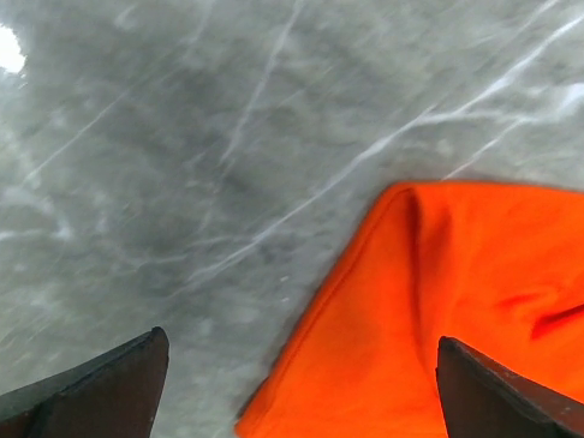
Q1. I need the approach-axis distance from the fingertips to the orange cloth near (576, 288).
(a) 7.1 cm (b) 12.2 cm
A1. a

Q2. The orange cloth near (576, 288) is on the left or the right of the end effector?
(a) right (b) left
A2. a

